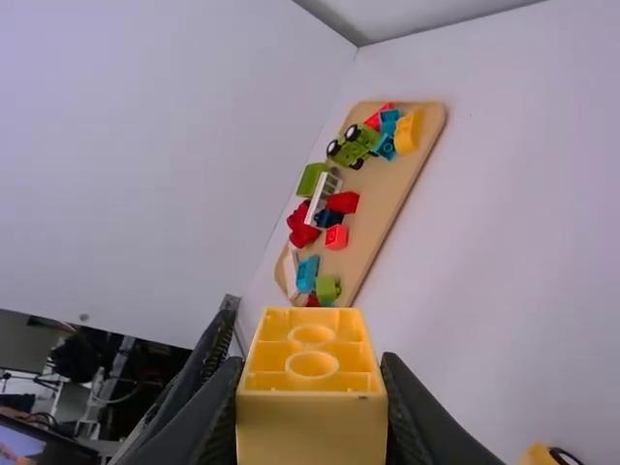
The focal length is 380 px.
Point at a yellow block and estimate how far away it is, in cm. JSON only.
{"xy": [408, 135], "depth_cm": 52.4}
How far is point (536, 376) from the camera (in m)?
0.303
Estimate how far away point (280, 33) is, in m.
0.751
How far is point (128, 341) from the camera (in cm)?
174.8
